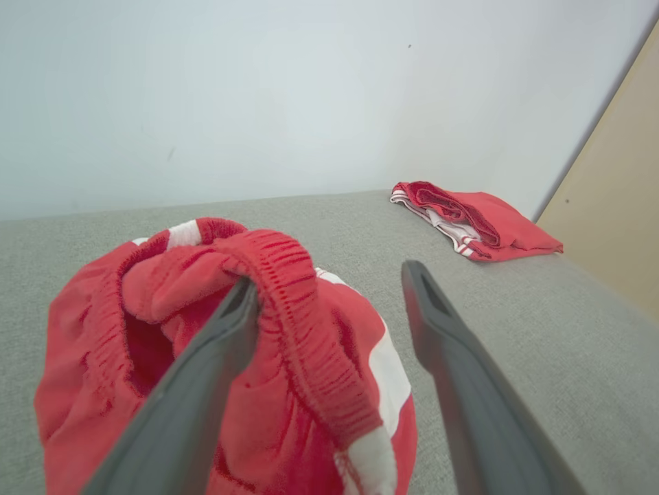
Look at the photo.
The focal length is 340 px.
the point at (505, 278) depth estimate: 38 centimeters
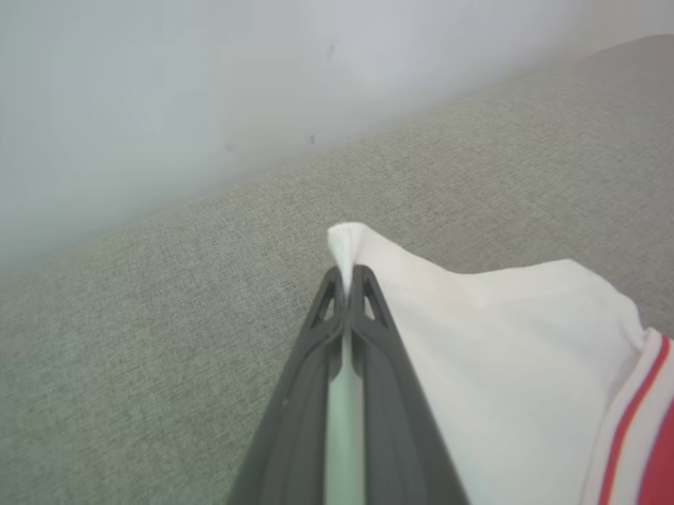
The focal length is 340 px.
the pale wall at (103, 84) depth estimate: 25 centimeters
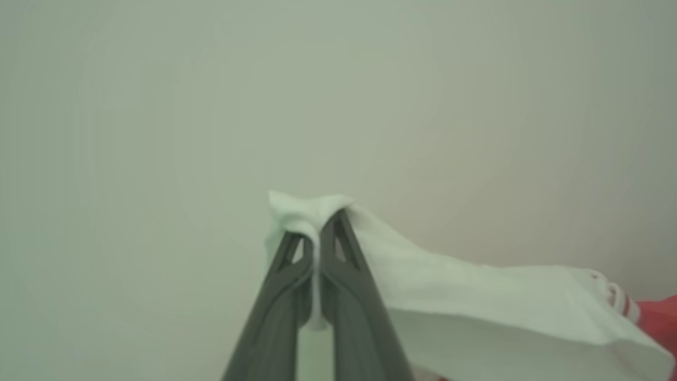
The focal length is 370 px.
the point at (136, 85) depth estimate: 23 centimeters
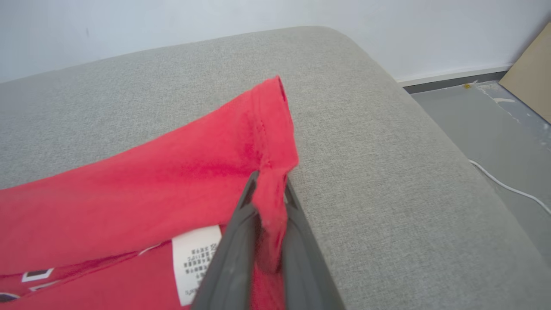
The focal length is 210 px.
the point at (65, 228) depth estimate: 14 centimeters
